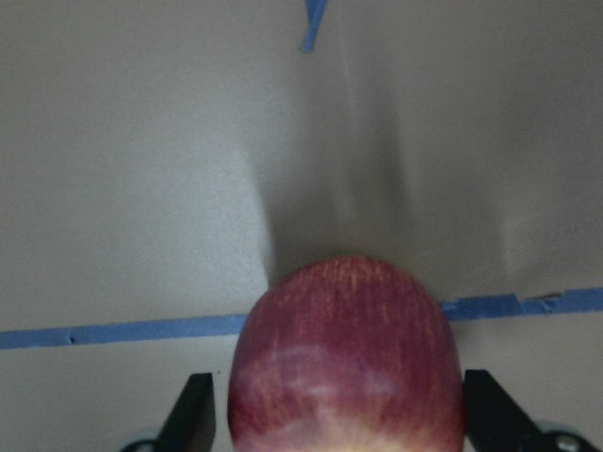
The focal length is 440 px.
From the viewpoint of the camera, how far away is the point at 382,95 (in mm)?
139

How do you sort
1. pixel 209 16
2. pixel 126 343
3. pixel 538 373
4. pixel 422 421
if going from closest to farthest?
1. pixel 422 421
2. pixel 209 16
3. pixel 538 373
4. pixel 126 343

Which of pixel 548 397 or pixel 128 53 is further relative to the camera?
pixel 548 397

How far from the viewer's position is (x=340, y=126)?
14.5 cm

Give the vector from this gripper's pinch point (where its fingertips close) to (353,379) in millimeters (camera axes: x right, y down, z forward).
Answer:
(2, -16, -43)

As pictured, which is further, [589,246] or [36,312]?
[36,312]

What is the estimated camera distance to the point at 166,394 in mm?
205

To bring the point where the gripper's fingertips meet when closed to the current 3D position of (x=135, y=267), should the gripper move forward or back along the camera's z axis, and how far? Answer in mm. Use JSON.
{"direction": "forward", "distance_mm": 20}

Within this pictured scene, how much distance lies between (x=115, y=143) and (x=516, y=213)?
143 mm

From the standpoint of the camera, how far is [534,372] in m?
0.169

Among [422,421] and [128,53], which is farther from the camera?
[128,53]

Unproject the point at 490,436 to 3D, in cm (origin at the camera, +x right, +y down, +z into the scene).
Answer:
(5.3, 6.0, 12.4)

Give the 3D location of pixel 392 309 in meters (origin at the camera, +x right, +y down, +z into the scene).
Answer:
(0.027, 0.025, 0.132)

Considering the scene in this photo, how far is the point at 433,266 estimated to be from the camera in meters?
0.159

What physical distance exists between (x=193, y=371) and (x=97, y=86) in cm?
12.5

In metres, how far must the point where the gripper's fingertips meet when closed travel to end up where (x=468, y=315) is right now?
0.056

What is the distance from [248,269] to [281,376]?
58mm

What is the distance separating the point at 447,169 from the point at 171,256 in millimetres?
109

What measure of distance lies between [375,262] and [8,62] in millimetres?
148

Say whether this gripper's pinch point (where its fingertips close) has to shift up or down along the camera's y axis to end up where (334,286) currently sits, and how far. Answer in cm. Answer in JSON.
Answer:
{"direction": "up", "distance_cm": 3.9}

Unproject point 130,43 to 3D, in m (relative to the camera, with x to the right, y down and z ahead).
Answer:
(-0.057, -0.061, 0.145)

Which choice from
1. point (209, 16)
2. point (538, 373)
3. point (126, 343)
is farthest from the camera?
point (126, 343)

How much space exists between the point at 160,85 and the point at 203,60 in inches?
0.71

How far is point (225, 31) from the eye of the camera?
0.139m

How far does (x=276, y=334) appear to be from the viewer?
0.129 metres

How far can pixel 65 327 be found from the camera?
19.9 centimetres

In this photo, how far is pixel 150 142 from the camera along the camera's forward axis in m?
0.158
